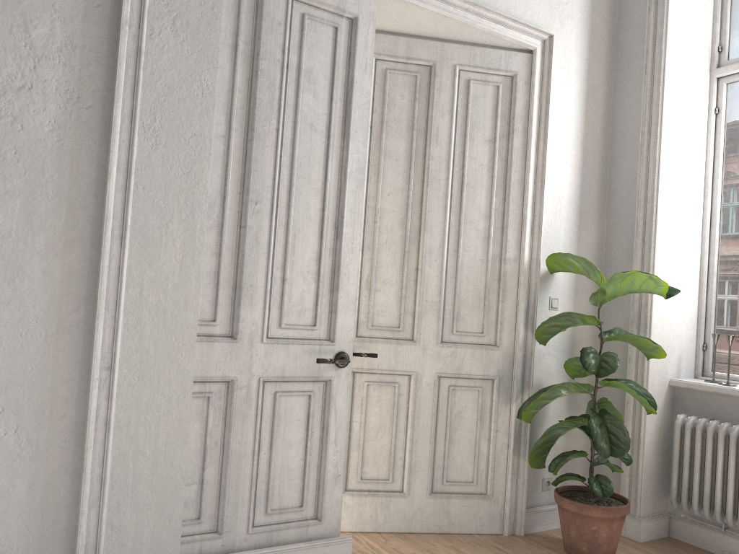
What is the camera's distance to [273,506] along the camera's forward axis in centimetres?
295

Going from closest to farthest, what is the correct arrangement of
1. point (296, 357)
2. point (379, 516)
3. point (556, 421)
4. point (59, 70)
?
point (59, 70) < point (296, 357) < point (379, 516) < point (556, 421)

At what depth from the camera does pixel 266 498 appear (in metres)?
2.93

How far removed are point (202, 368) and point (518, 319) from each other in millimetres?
1846

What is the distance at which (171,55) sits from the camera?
265 centimetres

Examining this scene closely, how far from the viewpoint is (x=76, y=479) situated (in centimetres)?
247

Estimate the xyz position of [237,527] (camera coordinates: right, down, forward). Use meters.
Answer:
(-0.59, 1.09, 2.83)

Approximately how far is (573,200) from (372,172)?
4.22 feet

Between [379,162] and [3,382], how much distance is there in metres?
2.16

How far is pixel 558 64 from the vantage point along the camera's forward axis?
3.86 metres

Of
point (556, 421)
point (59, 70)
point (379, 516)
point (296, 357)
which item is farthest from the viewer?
point (556, 421)

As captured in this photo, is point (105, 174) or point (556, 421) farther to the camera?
point (556, 421)

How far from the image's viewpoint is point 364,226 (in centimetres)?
360

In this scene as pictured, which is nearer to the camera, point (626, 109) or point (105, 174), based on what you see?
point (105, 174)

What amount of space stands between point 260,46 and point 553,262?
6.58 ft

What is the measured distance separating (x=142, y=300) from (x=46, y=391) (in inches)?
19.1

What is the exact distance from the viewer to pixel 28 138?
2.38 m

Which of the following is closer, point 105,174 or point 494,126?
point 105,174

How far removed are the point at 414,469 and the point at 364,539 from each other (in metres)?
0.46

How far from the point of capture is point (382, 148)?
11.9 feet

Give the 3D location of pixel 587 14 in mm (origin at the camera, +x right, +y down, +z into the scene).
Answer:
(1362, -1672, 3994)

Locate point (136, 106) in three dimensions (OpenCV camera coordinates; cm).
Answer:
(-94, -71, 256)

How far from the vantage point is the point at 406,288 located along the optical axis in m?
3.63
